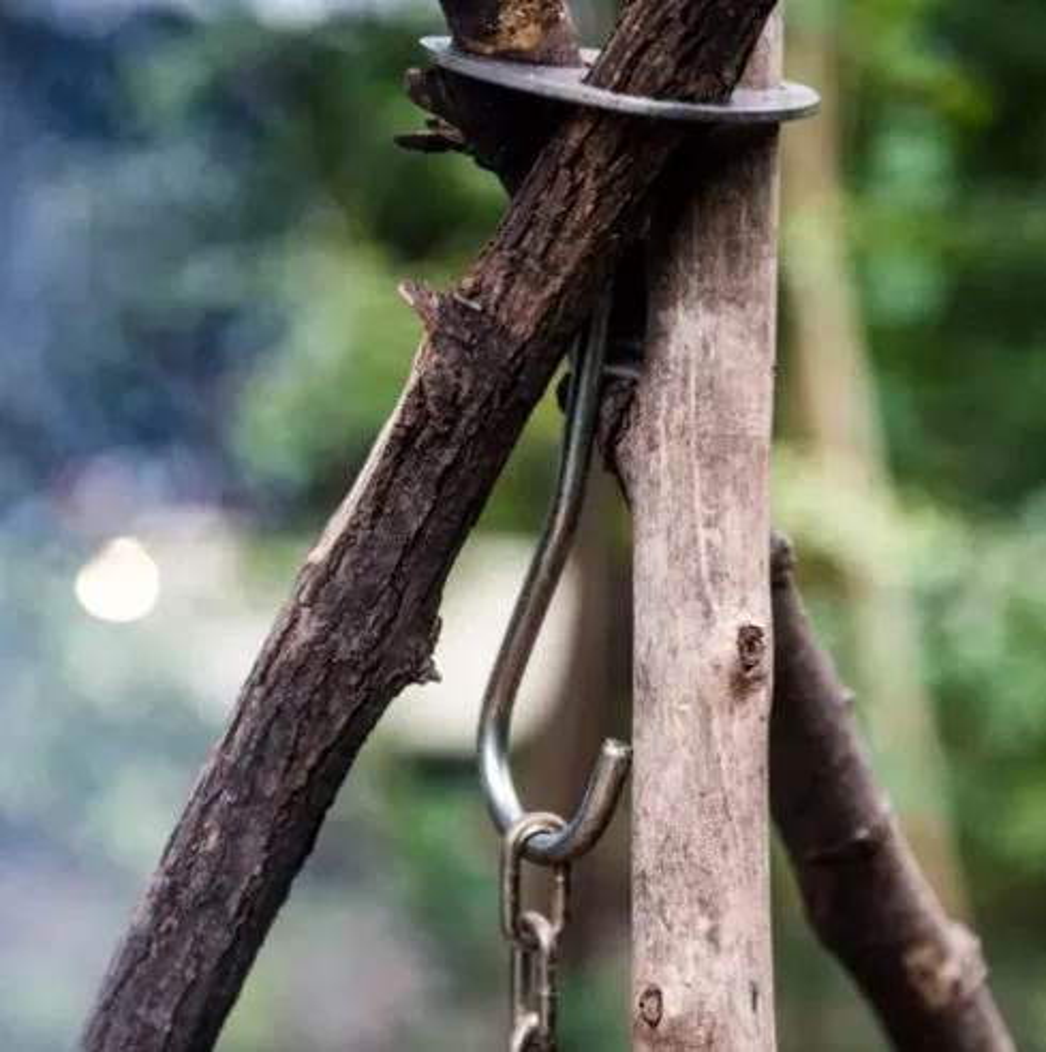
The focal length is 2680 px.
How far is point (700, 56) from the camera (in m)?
0.677
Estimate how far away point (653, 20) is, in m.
0.674
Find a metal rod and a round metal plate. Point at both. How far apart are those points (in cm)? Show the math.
Metal rod: at (533, 619), depth ≈ 73.7 cm
Round metal plate: at (614, 101), depth ≈ 67.2 cm
Offset across the image ≈ 13.4 cm
Depth offset = 73.7 - 67.2 = 6.5 cm
Straight-line distance = √(offset across the image² + depth offset²) = √(13.4² + 6.5²) = 14.9 cm
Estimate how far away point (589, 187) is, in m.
0.689
